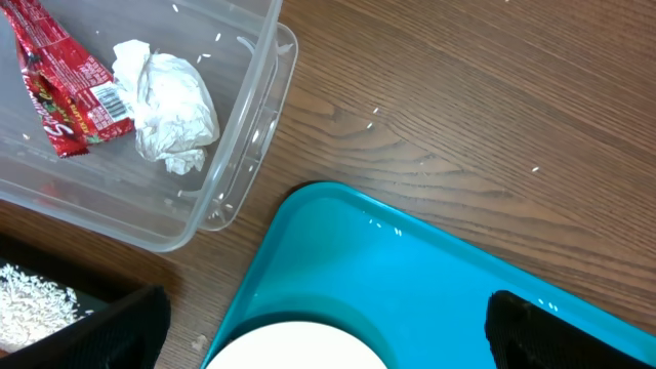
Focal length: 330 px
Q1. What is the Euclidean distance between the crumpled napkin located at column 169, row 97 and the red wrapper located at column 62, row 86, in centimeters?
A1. About 7.0 centimeters.

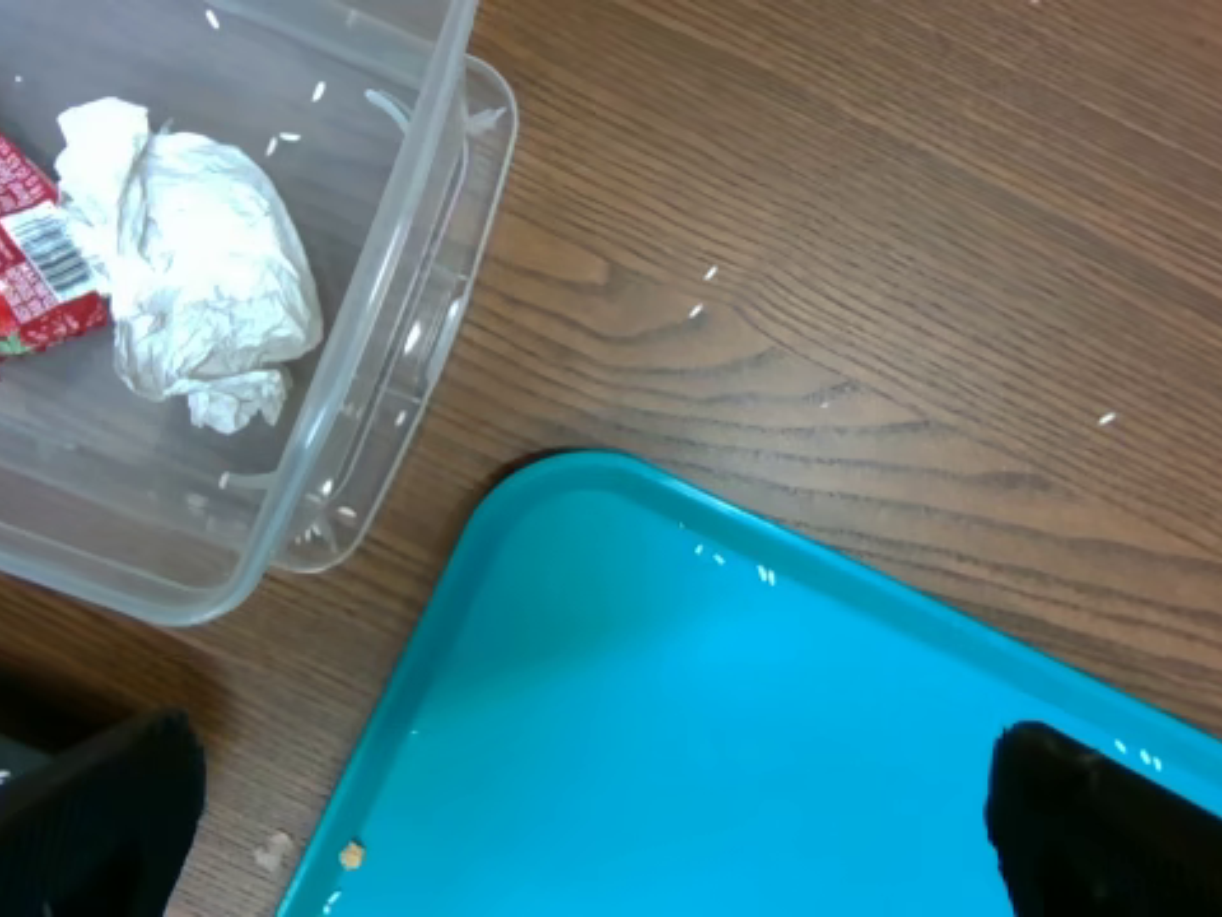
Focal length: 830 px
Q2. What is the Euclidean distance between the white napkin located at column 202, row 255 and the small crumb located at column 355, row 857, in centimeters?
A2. About 21.7 centimeters.

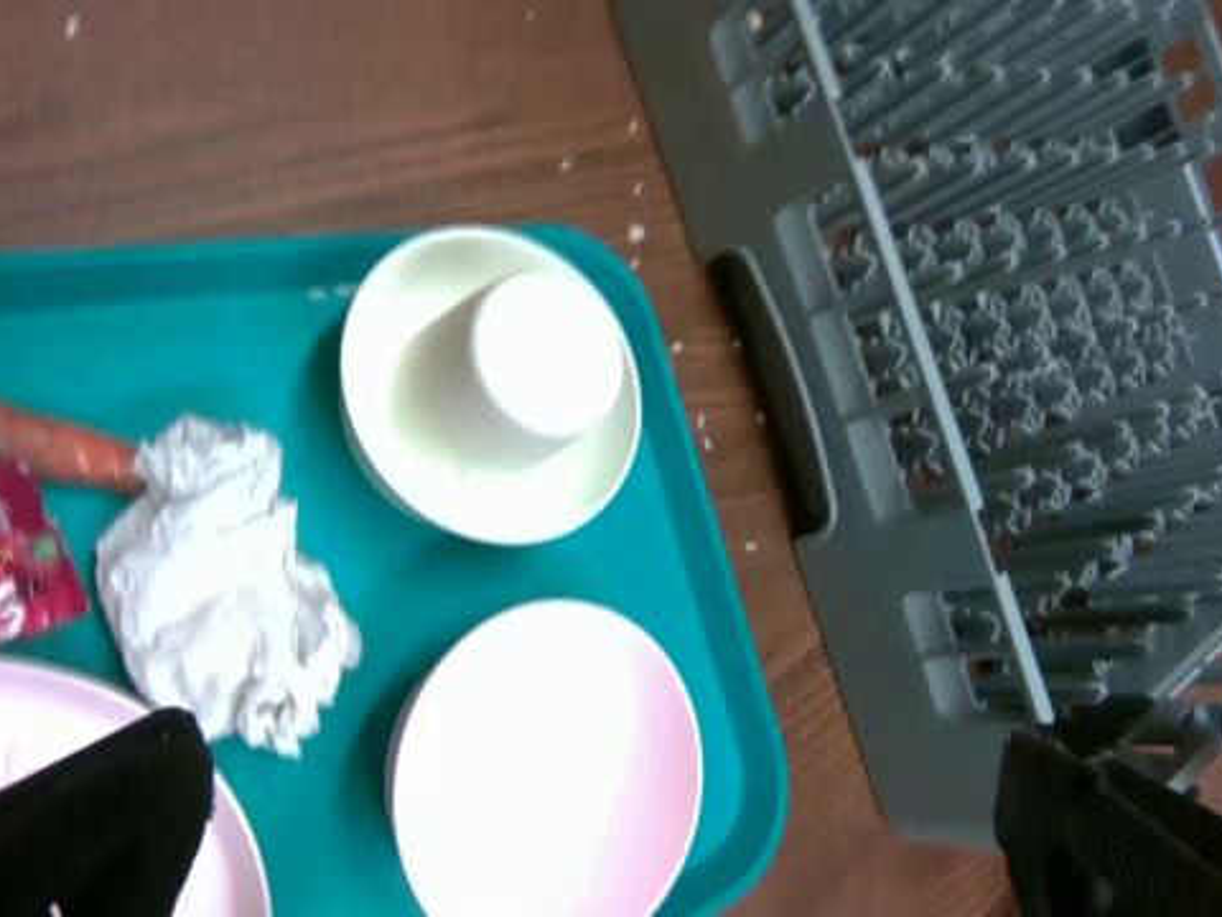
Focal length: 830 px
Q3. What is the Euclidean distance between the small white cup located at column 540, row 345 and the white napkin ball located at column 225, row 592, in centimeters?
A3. About 12.7 centimeters.

